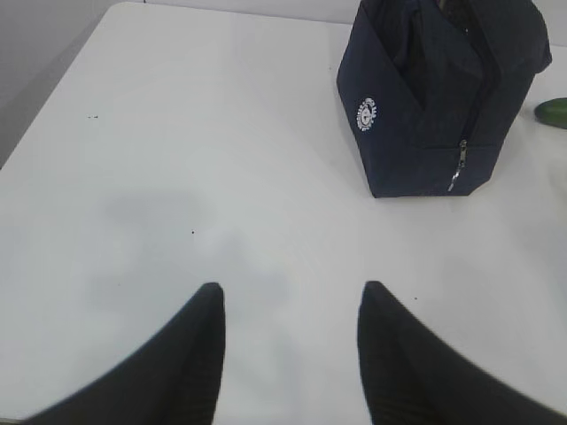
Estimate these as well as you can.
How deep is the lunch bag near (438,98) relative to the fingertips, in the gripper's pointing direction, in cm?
24.1 cm.
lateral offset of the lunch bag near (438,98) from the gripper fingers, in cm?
Right: 11.5 cm.
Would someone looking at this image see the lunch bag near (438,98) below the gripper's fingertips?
No.
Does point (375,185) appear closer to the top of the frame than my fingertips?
Yes.
